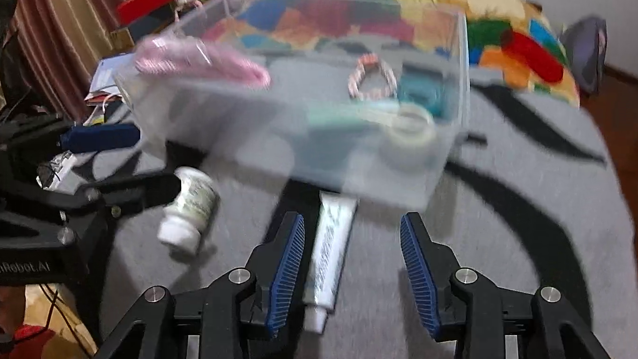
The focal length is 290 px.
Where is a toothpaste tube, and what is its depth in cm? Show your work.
Location: (329, 251)
Edge pixels: (310, 261), (342, 267)
Size in the image = √((342 − 310)² + (267 − 261)²) = 33 px
Physical size ≈ 1.7 cm
Depth = focal length × physical size / size in the image = 290 × 1.7 / 33 = 14.9 cm
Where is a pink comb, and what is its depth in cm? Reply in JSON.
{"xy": [200, 58], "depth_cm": 15.9}
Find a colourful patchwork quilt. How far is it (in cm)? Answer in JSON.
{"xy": [496, 20], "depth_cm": 60.4}
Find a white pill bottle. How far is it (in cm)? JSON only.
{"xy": [189, 208], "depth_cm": 15.1}
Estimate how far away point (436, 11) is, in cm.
22.1
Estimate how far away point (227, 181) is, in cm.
19.3
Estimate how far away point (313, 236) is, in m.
0.163
